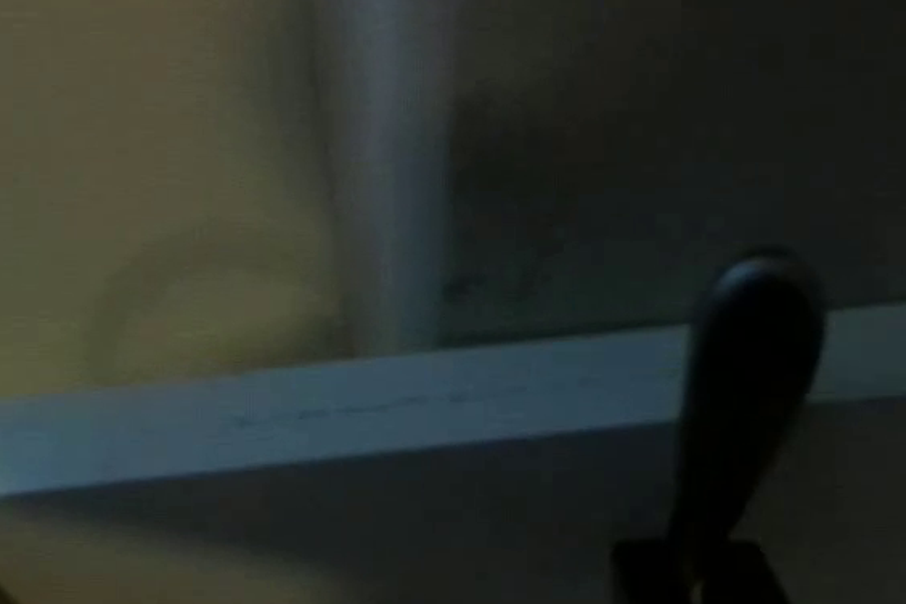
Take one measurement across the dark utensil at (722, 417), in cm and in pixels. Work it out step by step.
Physical size ≈ 1.1 cm
Endpoints: (682, 410), (788, 431)
Size in the image = √((788 - 682)² + (431 - 410)²) = 108 px
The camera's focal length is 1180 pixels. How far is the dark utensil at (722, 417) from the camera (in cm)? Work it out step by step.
Distance from the camera = focal length · physical size / size in the image = 1180 · 1.1 / 108 = 12.0 cm
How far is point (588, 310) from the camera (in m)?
0.142
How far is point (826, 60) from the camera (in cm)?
11.0
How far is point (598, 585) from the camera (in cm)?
19.0
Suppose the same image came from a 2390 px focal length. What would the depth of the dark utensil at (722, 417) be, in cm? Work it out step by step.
Distance from the camera = focal length · physical size / size in the image = 2390 · 1.1 / 108 = 24.3 cm
